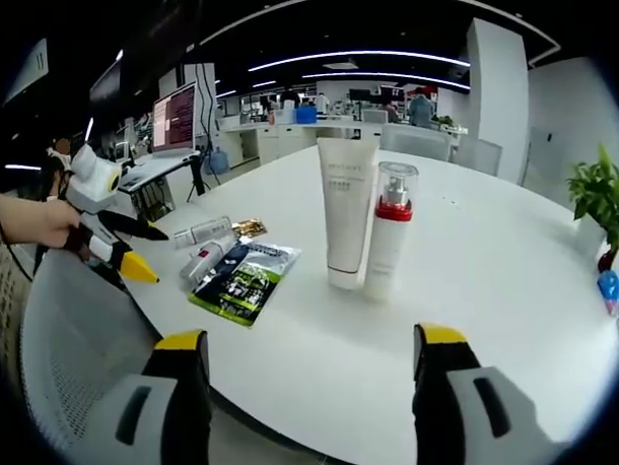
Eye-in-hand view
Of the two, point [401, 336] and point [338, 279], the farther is point [338, 279].
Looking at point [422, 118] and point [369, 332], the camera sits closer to point [369, 332].
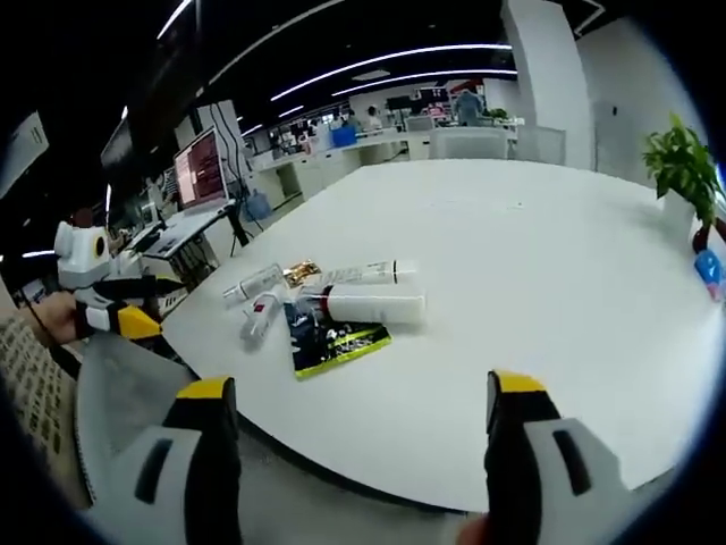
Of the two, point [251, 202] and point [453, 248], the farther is point [251, 202].
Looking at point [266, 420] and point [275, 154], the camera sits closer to point [266, 420].
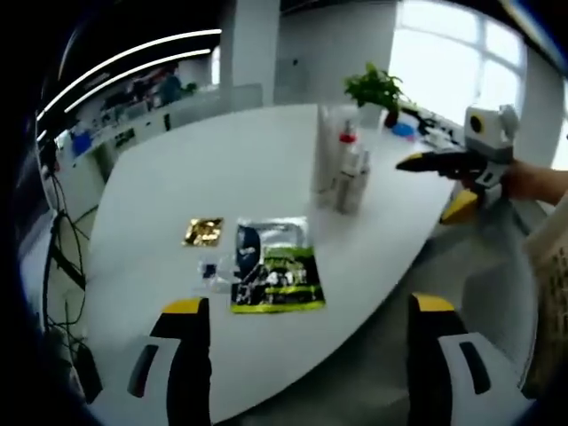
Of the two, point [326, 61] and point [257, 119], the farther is point [326, 61].
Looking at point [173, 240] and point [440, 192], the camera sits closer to point [173, 240].
